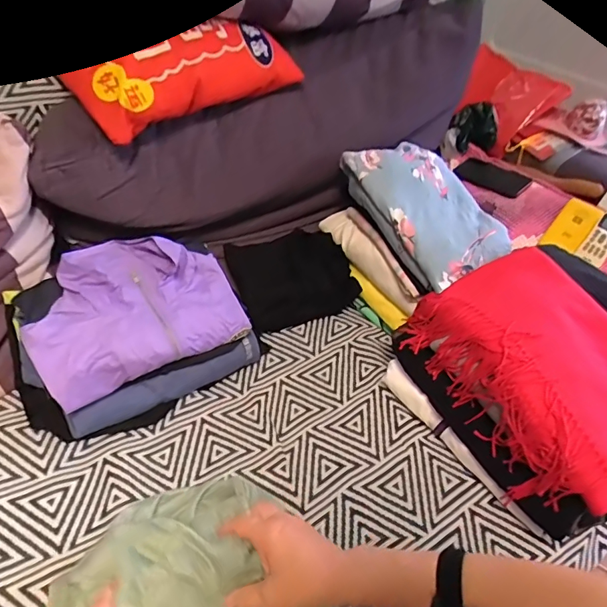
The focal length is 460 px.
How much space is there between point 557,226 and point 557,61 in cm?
38.5

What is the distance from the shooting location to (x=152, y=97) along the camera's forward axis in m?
0.695

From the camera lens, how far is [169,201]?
0.785 metres

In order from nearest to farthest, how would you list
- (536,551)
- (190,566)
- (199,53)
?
1. (190,566)
2. (536,551)
3. (199,53)

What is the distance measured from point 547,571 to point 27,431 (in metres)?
0.649

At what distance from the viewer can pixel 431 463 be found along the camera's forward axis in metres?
0.651

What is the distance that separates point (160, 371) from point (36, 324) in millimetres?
172

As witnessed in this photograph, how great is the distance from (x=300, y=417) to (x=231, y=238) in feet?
1.157

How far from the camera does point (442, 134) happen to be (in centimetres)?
98.5

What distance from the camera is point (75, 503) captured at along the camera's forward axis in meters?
0.583

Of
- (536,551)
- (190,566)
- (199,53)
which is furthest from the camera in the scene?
(199,53)

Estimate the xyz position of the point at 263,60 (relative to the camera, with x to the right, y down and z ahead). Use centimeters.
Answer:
(-6.3, -38.7, 75.9)

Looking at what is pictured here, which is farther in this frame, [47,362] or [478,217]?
[478,217]

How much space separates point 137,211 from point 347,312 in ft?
1.336

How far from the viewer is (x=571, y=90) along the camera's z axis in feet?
2.942

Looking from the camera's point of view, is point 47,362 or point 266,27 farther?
point 266,27

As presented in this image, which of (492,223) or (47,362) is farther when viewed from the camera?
(492,223)

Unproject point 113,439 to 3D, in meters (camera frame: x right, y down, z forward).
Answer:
(-0.276, 0.199, 0.664)

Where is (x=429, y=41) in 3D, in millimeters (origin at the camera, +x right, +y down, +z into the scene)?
(220, -454, 814)

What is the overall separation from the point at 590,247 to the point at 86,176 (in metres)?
0.861

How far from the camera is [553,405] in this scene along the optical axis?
0.526 m

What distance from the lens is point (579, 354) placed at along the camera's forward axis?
58.0 centimetres

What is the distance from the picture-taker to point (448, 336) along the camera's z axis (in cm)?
63.1
